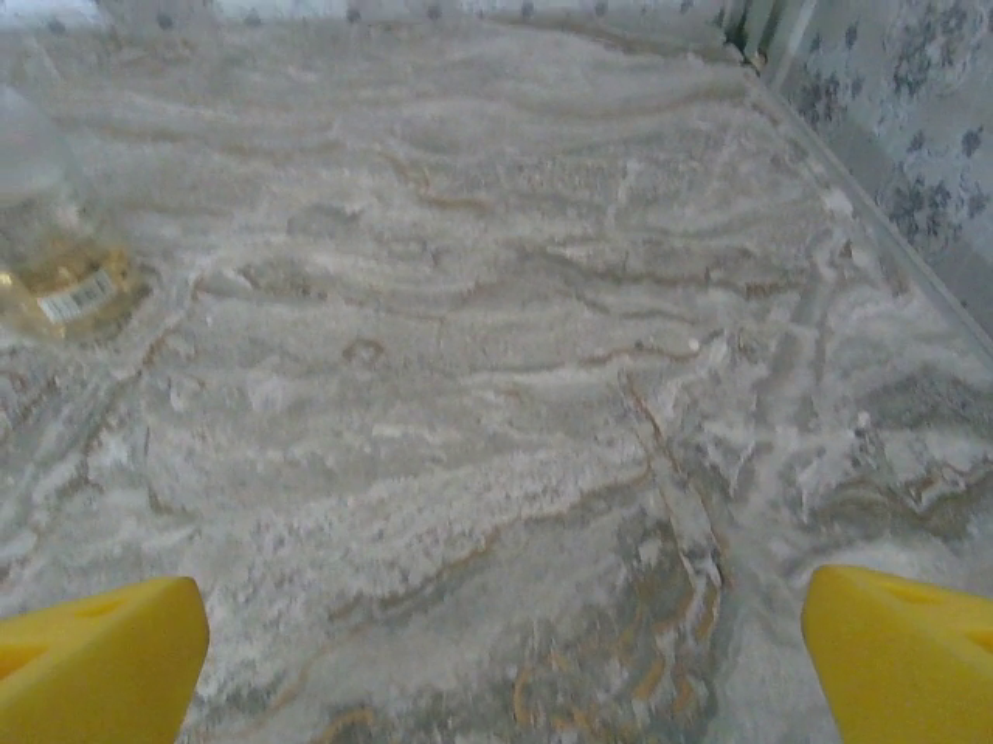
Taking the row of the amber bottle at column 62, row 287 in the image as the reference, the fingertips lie below it.
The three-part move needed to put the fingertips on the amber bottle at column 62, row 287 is 15.0 cm to the left, 1.1 cm up and 12.9 cm forward.
